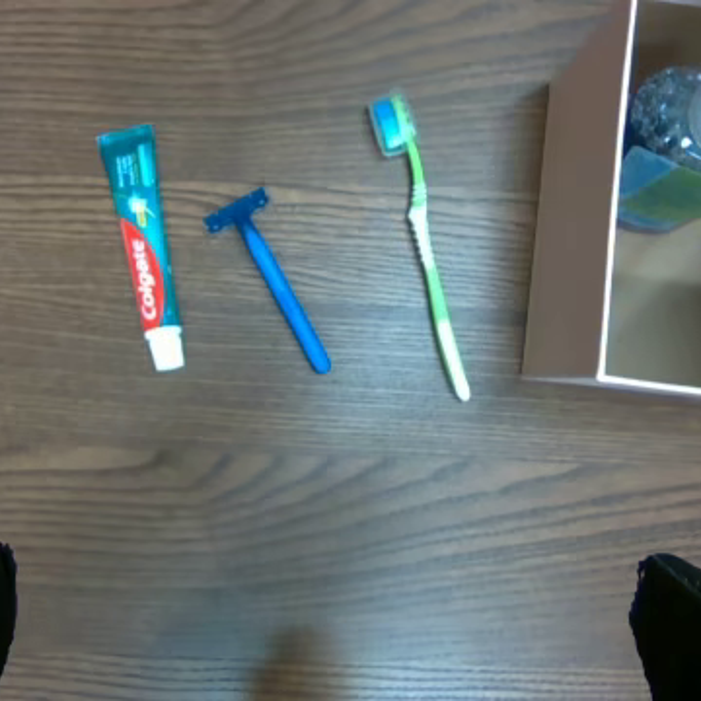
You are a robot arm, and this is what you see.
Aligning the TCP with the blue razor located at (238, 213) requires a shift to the left.
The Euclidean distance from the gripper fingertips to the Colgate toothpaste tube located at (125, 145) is 339 millimeters.
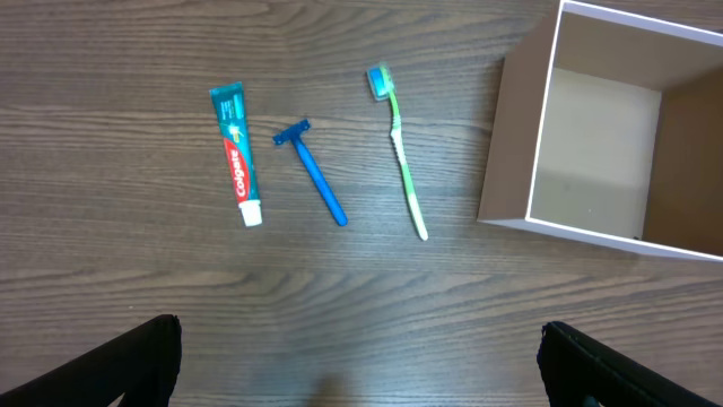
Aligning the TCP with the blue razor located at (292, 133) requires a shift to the left.
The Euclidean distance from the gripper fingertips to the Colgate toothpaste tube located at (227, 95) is 340 millimeters.
